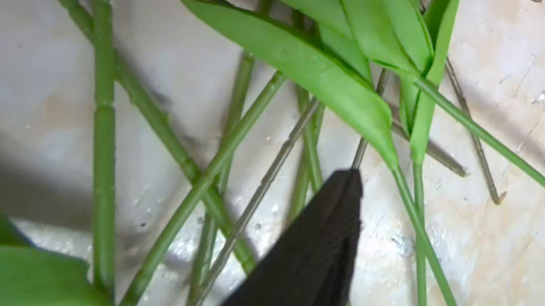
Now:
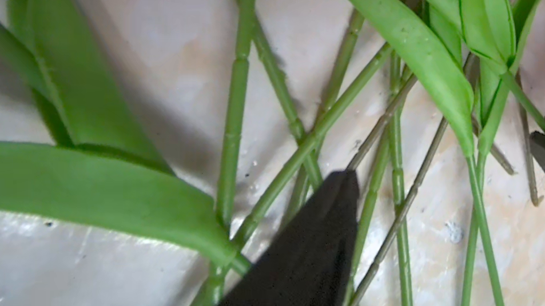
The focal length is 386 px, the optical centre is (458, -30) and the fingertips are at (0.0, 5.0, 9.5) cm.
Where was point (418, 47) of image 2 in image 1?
[308, 66]
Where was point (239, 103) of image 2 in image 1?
[107, 154]
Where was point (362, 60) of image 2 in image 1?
[260, 85]
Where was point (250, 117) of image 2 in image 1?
[132, 165]
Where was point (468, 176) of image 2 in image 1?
[399, 189]
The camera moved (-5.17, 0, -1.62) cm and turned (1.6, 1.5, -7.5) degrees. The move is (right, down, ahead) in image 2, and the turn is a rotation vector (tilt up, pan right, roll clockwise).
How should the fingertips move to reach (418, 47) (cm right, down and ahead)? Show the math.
In image 1: (308, 66)
Lens distortion: small
Without the rotation = (308, 66) rotated by (-1.6, -1.5, 7.5) degrees = (283, 57)
Parallax in x = 283 - 418 = -135 px
Pixels from centre = 283 - 458 = -175 px
Depth = (focal length * move right - pixels from centre * move ahead) / parallax = (386 * (-5.17) - (-175) * (-1.62)) / (-135) = (-1995.62 - 283.5) / (-135) = -2279.12 / (-135) = 16.9 cm
Right of the camera: about -1.7 cm
Down from the camera: about 3.2 cm
From the fingertips = (right, down, depth) - fingertips = (-1.7, 3.2, 16.9) - (0.0, 5.0, 9.5) = (-1.7, -1.8, 7.4) cm
Is that point where the fingertips would close? no
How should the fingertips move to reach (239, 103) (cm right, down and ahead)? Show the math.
In image 1: (107, 154)
Lens distortion: small
Without the rotation = (107, 154) rotated by (-1.6, -1.5, 7.5) degrees = (61, 122)
Parallax in x = 61 - 239 = -178 px
Pixels from centre = 61 - 458 = -397 px
Depth = (focal length * move right - pixels from centre * move ahead) / parallax = (386 * (-5.17) - (-397) * (-1.62)) / (-178) = (-1995.62 - 643.14) / (-178) = -2638.76 / (-178) = 14.8 cm
Right of the camera: about -8.4 cm
Down from the camera: about 4.8 cm
From the fingertips = (right, down, depth) - fingertips = (-8.4, 4.8, 14.8) - (0.0, 5.0, 9.5) = (-8.4, -0.2, 5.3) cm
Is that point where the fingertips would close? no
